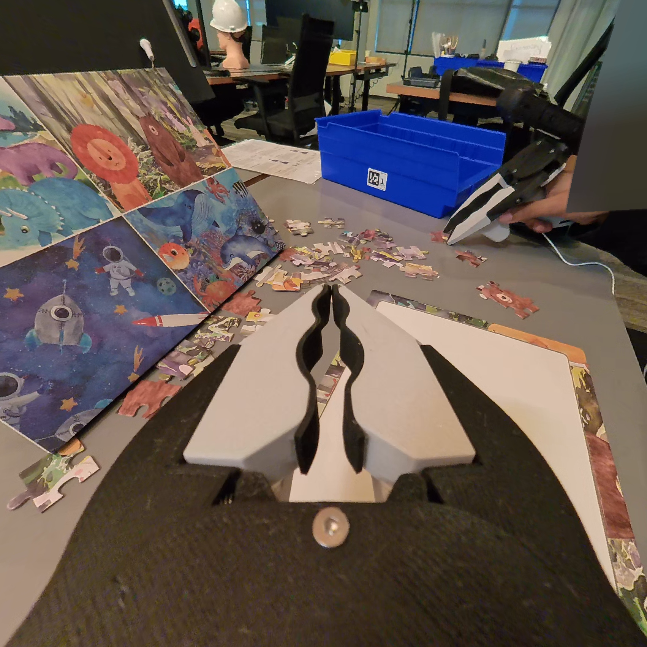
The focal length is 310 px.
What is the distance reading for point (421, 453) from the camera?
0.065 m

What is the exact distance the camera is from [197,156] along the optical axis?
13.12 inches

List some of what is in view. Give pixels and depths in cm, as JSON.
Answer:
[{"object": "picture board", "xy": [90, 229], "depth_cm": 24.7}, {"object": "blue bin", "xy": [405, 159], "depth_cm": 47.8}]

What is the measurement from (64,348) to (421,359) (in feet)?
0.802

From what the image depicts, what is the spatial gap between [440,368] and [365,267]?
31.2cm

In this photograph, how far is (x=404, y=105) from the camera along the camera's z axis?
5.334ft

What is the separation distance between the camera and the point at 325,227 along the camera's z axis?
46.2 cm

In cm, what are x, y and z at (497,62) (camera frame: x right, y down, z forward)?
(107.7, -160.6, 180.9)

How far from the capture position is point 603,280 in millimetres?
380

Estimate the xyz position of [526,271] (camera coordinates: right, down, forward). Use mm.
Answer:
(270, -69, 392)

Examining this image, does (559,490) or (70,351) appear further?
(70,351)

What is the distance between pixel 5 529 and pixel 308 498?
0.549 feet

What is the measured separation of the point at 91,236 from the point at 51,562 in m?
0.212

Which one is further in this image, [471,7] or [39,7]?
[471,7]

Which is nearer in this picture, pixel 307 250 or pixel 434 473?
pixel 434 473

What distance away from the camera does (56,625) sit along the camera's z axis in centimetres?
4.5

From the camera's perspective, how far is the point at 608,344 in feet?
0.975

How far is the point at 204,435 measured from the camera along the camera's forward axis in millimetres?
71
